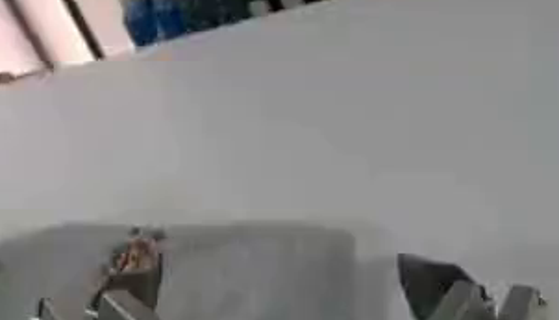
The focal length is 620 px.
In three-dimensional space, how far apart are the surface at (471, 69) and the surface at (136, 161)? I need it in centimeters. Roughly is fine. 23 cm
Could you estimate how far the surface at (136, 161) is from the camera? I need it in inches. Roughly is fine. 17 in
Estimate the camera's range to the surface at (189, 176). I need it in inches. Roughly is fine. 15 in
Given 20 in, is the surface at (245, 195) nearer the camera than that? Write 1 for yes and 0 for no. 1
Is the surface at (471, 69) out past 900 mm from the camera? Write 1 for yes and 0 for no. 0
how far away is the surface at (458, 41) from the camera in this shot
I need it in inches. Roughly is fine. 16 in
